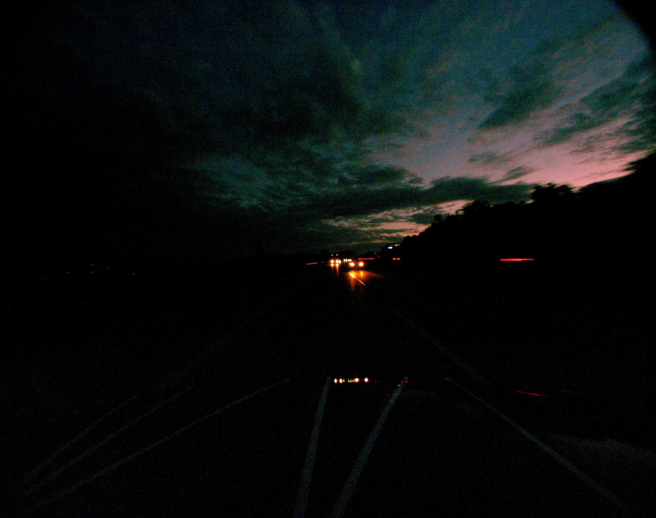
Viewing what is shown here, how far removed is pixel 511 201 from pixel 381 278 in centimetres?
5425

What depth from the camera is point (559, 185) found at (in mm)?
38861

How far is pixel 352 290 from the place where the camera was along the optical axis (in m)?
11.9

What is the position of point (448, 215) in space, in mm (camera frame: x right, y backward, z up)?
(40102, -77623, 15543)

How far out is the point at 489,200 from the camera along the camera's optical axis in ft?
195

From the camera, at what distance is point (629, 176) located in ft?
90.4

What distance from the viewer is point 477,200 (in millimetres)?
61974

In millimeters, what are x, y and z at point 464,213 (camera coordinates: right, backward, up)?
(35911, -61338, 12874)

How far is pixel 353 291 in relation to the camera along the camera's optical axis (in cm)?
1153

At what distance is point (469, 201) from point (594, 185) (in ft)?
77.3

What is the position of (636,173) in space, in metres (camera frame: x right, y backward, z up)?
(35.00, -26.23, 10.07)

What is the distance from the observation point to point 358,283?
1514cm

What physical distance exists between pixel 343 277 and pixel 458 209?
59351 mm

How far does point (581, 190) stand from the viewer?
4174cm

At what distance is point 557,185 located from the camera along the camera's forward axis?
40440 mm
